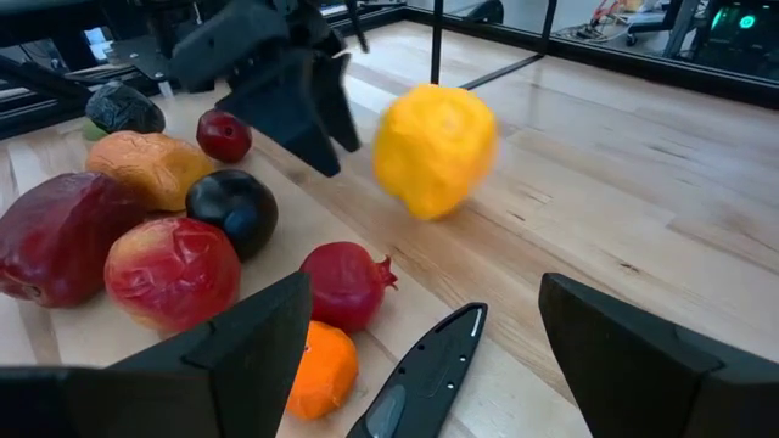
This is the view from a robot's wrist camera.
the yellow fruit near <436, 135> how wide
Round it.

0.08 metres

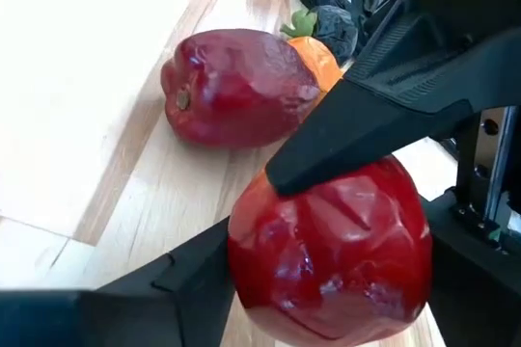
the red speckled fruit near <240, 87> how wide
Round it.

0.08 metres

